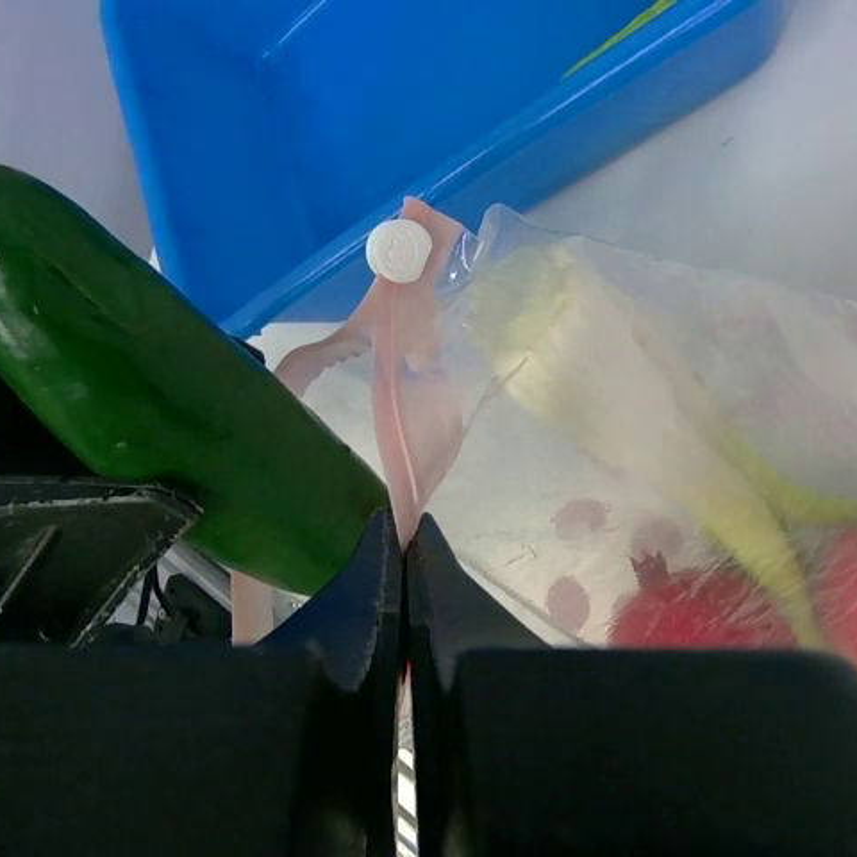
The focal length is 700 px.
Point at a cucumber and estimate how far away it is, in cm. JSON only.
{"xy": [152, 397], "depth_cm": 14.9}
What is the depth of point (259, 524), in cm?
17.8
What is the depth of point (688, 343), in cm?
37.5
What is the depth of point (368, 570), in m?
0.11
